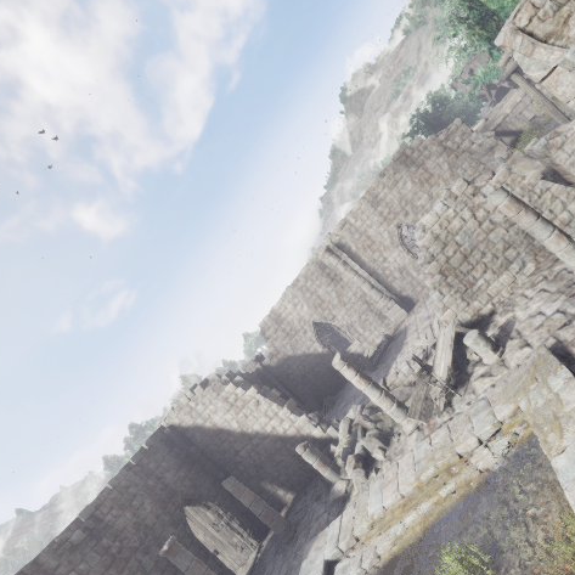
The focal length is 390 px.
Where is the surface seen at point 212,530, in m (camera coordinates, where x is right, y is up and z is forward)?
(-3.35, -10.87, 17.41)

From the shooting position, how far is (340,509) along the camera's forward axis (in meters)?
13.1

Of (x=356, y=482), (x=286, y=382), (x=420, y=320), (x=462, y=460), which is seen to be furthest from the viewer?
(x=286, y=382)

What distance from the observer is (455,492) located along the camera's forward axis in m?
9.20

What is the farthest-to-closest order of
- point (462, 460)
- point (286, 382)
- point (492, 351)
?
point (286, 382), point (492, 351), point (462, 460)

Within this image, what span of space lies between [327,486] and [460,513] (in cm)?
722

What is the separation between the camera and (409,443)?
40.0 ft

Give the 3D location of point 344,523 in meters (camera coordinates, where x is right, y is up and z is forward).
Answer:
(1.70, -6.98, 11.47)

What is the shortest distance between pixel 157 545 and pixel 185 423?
5.16 metres

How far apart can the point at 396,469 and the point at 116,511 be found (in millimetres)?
10816

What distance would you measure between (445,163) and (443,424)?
52.5 ft

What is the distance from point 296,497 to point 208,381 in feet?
21.7

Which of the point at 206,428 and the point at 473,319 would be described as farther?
the point at 206,428

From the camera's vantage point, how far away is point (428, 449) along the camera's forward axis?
34.0ft

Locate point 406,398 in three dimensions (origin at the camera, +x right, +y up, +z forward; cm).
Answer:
(450, -417, 1457)

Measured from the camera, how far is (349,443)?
585 inches

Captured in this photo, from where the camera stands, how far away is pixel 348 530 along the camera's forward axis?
36.1 feet

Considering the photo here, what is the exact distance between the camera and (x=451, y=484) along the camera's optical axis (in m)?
9.52

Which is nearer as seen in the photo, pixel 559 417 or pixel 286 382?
pixel 559 417

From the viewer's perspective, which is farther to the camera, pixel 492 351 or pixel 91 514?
pixel 91 514

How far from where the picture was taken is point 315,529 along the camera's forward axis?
44.9ft

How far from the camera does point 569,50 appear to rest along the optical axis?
709 cm

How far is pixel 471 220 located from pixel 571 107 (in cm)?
584
